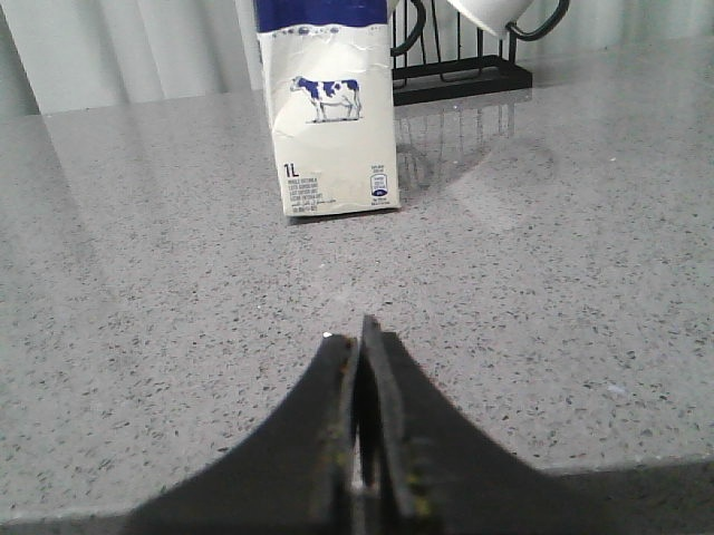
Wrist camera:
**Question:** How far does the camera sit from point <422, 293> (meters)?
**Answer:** 0.260 meters

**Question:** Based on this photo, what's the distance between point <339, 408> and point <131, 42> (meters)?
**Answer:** 0.762 meters

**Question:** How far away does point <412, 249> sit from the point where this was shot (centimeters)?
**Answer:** 29.9 centimeters

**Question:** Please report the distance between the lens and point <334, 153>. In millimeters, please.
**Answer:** 322 millimeters

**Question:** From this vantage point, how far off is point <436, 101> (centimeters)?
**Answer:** 58.0 centimeters

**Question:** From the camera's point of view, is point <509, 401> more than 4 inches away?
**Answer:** Yep

